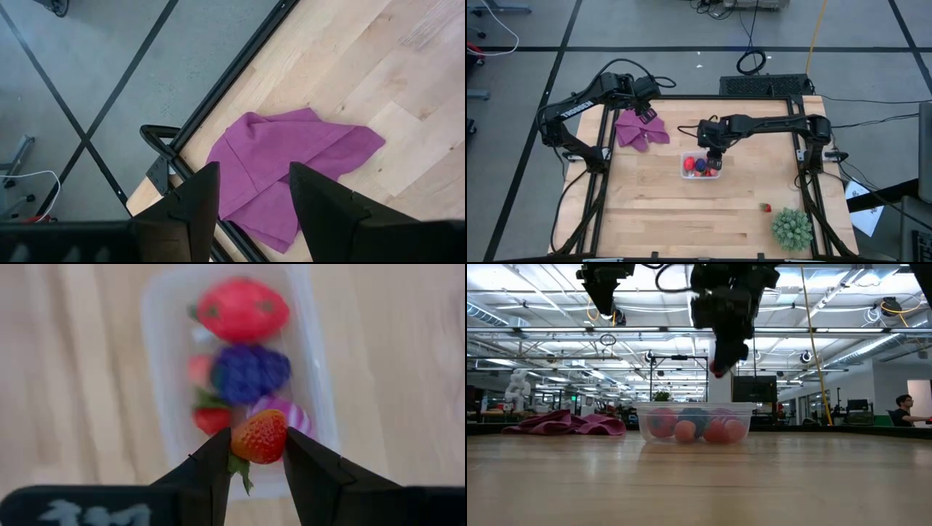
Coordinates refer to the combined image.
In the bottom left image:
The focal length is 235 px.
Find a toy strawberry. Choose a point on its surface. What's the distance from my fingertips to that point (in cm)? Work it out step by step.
Where the fingertips would meet: at (256, 436), depth ≈ 10.9 cm
Toy strawberry: at (259, 438), depth ≈ 9.4 cm
Forward = object depth − fingertip depth = 9.4 − 10.9 = -1.5 cm
Right of the fingertips ≈ 0.0 cm
Down from the fingertips ≈ -0.2 cm
Total distance = √(forward² + right² + down²) = √((-1.5)² + 0.0² + (-0.2)²) = 1.5 cm
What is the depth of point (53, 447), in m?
0.265
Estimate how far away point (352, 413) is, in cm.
19.6
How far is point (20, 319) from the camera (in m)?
0.268
